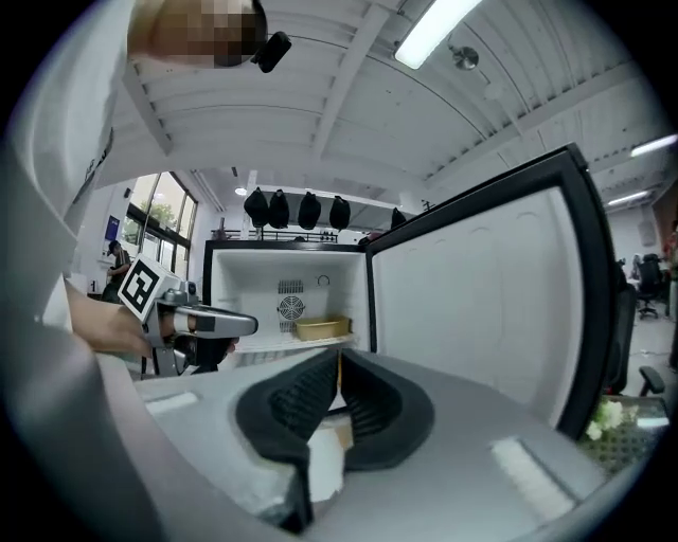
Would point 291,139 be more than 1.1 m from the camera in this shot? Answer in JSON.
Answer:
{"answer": true}
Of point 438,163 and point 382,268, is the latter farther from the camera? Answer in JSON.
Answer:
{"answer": false}
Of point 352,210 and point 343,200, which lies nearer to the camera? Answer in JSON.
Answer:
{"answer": "point 343,200"}
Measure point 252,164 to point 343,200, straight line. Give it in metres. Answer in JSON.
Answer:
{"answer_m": 1.45}
